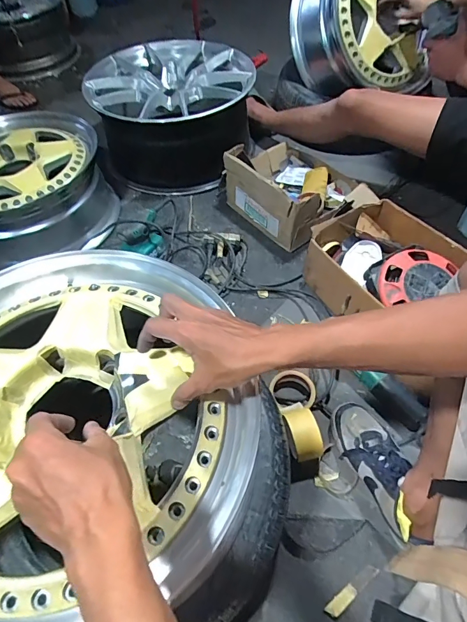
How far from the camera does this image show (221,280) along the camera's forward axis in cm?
99.3

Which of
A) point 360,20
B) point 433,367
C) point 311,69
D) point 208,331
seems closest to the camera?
point 433,367

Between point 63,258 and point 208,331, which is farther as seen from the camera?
point 63,258

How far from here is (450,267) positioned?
81.5 centimetres

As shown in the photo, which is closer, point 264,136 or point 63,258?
point 63,258

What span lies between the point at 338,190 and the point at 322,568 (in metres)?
0.935

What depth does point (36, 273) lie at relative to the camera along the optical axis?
562mm

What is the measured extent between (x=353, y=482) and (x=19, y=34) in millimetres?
2090

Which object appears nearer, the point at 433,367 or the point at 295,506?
the point at 433,367

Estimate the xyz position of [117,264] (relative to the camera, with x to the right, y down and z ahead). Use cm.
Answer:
(-17.4, -6.9, 56.0)

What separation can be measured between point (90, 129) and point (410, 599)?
123.5 centimetres

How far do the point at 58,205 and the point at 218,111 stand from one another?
0.492 m

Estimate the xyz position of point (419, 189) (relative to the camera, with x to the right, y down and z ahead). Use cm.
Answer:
(57.3, -37.4, 115.8)

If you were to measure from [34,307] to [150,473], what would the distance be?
14.86 inches

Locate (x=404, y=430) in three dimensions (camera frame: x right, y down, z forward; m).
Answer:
(0.335, 0.235, 0.737)

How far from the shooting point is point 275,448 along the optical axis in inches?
23.48

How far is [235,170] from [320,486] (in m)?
0.796

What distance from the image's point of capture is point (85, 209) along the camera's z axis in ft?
3.705

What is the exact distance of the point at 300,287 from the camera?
3.165 ft

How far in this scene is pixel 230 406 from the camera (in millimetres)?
459

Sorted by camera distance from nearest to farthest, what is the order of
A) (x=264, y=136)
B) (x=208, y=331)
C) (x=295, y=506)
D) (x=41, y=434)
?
1. (x=41, y=434)
2. (x=208, y=331)
3. (x=295, y=506)
4. (x=264, y=136)

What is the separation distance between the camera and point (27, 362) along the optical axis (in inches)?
18.57

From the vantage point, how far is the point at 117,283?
1.881 feet
